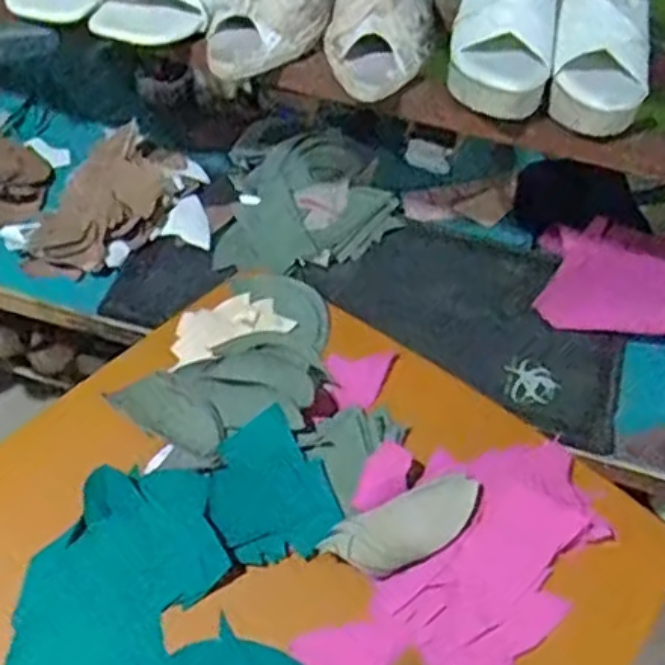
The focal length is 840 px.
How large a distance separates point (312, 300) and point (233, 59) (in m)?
0.220

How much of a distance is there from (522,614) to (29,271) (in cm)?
65.7

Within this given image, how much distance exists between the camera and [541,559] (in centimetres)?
62.5

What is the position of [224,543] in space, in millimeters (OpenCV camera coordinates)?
(-81, 158, 623)

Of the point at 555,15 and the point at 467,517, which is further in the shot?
the point at 555,15

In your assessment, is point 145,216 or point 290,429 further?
point 145,216

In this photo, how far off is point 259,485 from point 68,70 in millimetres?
732

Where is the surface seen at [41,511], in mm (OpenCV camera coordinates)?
(-234, 145, 678)

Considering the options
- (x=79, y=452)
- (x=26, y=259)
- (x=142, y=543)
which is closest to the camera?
(x=142, y=543)

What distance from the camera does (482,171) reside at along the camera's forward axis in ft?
3.532

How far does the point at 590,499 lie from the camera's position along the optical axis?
0.676 meters

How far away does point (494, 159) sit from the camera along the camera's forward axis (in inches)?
41.65

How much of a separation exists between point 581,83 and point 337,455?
0.373 metres

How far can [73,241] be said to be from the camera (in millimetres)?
970

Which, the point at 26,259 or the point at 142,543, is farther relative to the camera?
the point at 26,259

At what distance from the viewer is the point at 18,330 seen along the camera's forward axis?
3.702ft

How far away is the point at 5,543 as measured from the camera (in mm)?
669

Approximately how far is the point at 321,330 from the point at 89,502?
262mm

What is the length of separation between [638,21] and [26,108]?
0.768 metres

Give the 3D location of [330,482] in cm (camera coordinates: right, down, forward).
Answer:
(-0.2, 11.8, 65.7)

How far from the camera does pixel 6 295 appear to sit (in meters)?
0.957

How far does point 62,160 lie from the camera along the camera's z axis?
1.110 metres

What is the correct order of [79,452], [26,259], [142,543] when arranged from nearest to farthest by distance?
[142,543] < [79,452] < [26,259]
